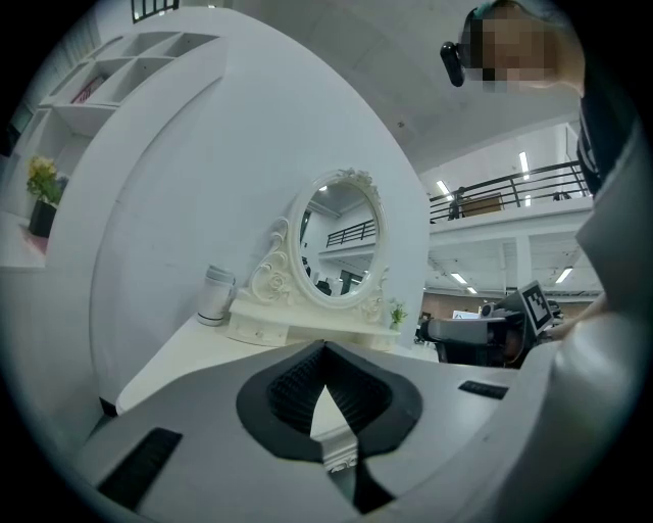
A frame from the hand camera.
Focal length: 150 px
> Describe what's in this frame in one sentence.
A fisheye view from a gripper facing a white vanity with an ornate oval mirror, with built-in shelves on the left and a person with a blurred face at the upper right.
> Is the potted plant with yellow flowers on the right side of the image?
No, it's on the left side.
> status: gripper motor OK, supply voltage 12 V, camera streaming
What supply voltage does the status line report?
12 V
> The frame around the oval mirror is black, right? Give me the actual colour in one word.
White
> How long would a straight line from point (x=239, y=345) to the point @ (x=204, y=353) be?
10.3 centimetres.
